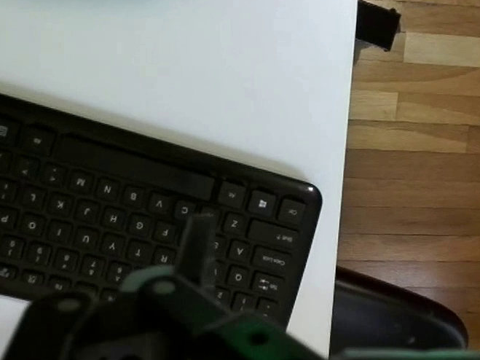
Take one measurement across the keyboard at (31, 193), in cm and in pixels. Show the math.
Real span ≈ 13.7 cm
Edges: (4, 294), (55, 110)
Apparent span = sqrt((55 - 4)^2 + (294 - 110)^2) = 191 px
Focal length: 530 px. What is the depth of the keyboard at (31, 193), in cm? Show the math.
Depth = focal length * real span / apparent span = 530 * 13.7 / 191 = 38.0 cm
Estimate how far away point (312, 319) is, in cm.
43.0
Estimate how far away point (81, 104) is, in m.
0.389
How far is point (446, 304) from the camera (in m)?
1.229
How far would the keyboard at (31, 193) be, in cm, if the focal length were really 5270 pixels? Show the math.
Depth = focal length * real span / apparent span = 5270 * 13.7 / 191 = 378.0 cm
